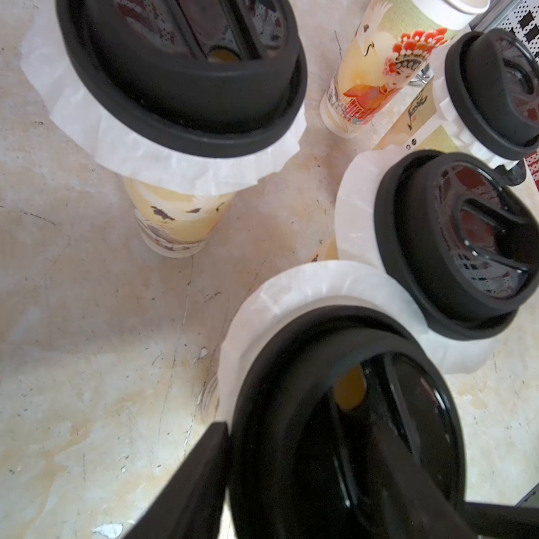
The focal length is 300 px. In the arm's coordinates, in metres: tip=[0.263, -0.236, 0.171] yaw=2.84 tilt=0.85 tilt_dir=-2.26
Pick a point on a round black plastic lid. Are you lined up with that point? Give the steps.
Round black plastic lid: pixel (182, 93)
Going straight down, the gripper lands at: (213, 395)
Gap right in the image ≈ -0.044 m
Gap up in the image ≈ 0.095 m
Image right, in the arm's axes = (cos(yaw), sin(yaw)) = (cos(2.84), sin(2.84)) = (-0.955, 0.297)
Image up, in the arm's axes = (-sin(yaw), cos(yaw)) = (-0.297, -0.955)
Move = gap right × image right + gap up × image up = -0.044 × (-0.955, 0.297) + 0.095 × (-0.297, -0.955) = (0.014, -0.104) m
New position = tip + move = (0.263, -0.236) + (0.014, -0.104) = (0.277, -0.340) m
Length of the move = √(0.014² + (-0.104)²) = 0.105 m
Lined up (within 0.02 m)? 0.105 ≥ 0.02, so no
